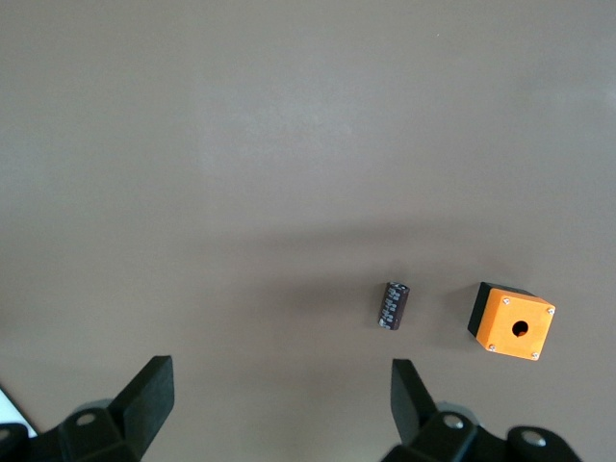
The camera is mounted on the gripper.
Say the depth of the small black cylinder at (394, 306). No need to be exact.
around 51 centimeters

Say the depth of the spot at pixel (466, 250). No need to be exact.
around 53 centimeters

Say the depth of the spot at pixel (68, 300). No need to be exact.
around 55 centimeters

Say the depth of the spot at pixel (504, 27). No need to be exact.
around 48 centimeters

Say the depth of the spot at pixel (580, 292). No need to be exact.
around 53 centimeters

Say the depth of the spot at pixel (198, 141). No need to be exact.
around 51 centimeters

